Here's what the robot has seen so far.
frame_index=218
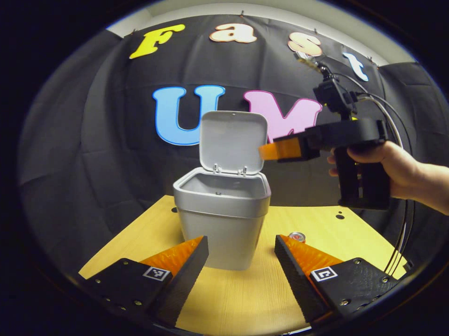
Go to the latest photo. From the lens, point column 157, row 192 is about 30.5 inches away.
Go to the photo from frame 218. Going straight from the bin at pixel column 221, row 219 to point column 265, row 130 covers 11.6 inches.
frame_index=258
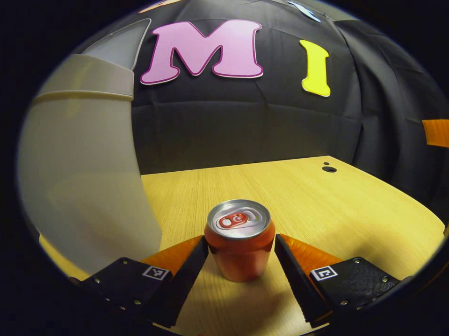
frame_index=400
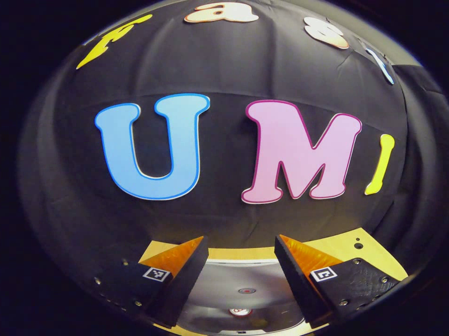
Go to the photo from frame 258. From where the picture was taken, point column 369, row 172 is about 20.2 inches away.
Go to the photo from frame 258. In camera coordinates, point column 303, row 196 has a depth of 12.5 inches.
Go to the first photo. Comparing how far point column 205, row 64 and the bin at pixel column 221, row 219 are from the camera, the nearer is the bin at pixel column 221, row 219.
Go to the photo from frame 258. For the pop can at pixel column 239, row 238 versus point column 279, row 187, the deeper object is point column 279, row 187.
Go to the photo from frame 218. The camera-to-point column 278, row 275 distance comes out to 12.4 inches.
